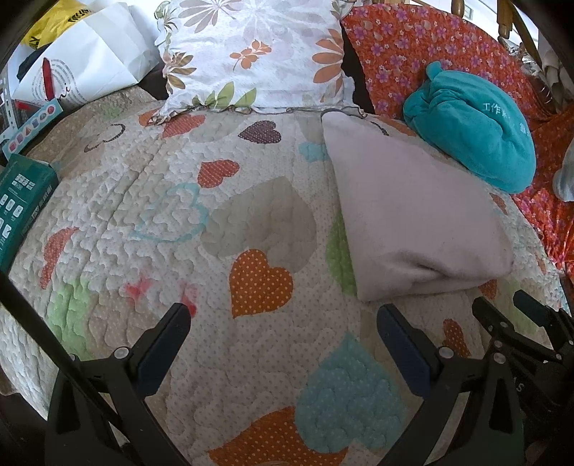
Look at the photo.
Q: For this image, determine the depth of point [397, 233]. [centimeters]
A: Close to 15.3 centimeters.
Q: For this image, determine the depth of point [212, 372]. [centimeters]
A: Close to 12.5 centimeters.
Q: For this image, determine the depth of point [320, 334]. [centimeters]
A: Close to 14.8 centimeters.
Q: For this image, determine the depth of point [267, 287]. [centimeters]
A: Close to 17.5 centimeters.
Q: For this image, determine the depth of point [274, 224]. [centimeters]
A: Close to 21.7 centimeters.
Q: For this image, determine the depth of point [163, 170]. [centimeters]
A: Close to 27.0 centimeters.
